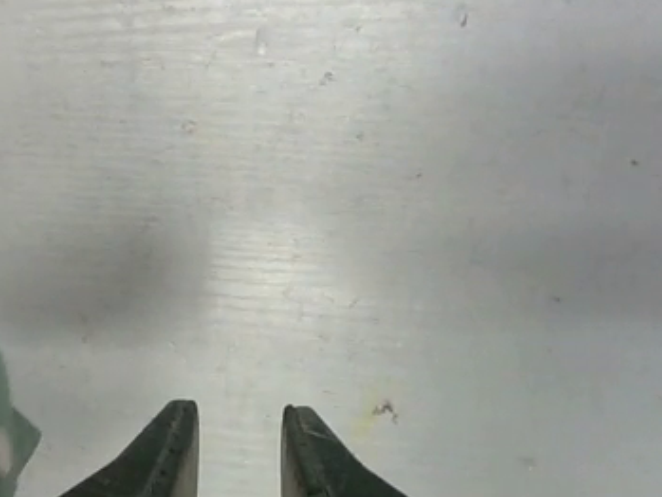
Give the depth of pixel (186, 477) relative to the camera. 11.5 centimeters.
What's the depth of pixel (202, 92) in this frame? 21.8 centimeters.
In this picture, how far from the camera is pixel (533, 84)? 20.5 centimeters.
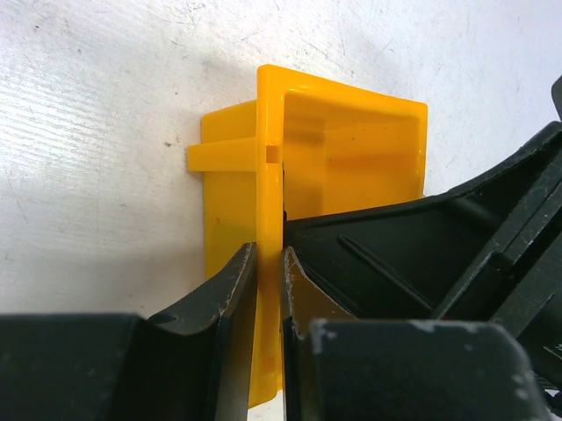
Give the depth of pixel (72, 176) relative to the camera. 16.3 centimeters.
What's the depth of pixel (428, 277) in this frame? 13.7 centimeters.
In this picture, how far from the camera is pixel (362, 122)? 21.1 centimeters.
